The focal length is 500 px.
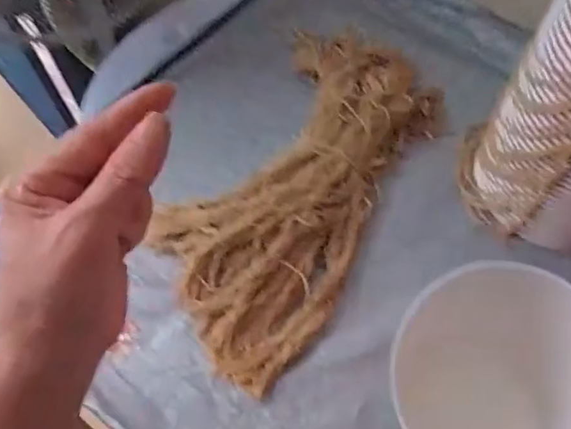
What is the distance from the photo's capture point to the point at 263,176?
21.11 inches

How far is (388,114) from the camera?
551 mm

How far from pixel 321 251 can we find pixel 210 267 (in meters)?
0.109

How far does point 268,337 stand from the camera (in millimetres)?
471

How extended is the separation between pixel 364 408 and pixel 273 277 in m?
0.143

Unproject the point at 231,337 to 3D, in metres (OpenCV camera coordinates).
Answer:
(-0.050, 0.114, 0.469)

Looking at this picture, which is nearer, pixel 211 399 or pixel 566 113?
pixel 566 113

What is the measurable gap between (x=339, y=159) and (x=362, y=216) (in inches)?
2.55

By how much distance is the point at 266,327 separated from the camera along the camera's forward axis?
18.62 inches

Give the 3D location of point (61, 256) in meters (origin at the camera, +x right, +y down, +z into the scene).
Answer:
(-0.100, 0.019, 0.233)

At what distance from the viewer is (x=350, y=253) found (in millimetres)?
508

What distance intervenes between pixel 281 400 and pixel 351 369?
0.227 feet

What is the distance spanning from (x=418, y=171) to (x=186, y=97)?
295 mm

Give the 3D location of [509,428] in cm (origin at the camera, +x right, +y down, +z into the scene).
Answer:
(17.9, 17.1, 39.0)

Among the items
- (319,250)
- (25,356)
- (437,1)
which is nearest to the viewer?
(25,356)

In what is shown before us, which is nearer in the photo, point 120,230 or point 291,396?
point 120,230

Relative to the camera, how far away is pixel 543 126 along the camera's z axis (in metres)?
0.406

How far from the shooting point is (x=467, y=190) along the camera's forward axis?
0.546m

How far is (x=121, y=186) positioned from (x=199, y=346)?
26.8cm

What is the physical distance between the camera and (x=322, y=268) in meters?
0.496

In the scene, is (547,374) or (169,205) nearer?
(547,374)

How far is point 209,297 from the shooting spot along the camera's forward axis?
0.485 metres

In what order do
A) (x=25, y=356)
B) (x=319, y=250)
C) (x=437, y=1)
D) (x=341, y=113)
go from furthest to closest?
(x=437, y=1)
(x=341, y=113)
(x=319, y=250)
(x=25, y=356)
